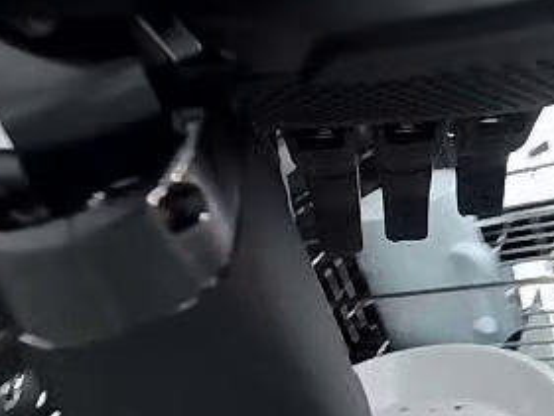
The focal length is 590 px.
<question>Could you estimate how far pixel (267, 316) is from the camera in cm? No need to be exact.</question>
<answer>Around 6 centimetres</answer>
<question>does pixel (324, 353) sit further than 10 centimetres away from the lens</question>
<answer>No</answer>
<question>Depth to pixel (448, 387), please. I need it in cm. No need to be exact.</question>
<answer>Around 35 centimetres</answer>
<question>At what distance from the camera does pixel (263, 314) appear in cm? No need to be exact.</question>
<answer>Around 6 centimetres</answer>
<question>How far does pixel (267, 223) lie from the point of view of this shot in cm? No need to be exact.</question>
<answer>Around 7 centimetres</answer>
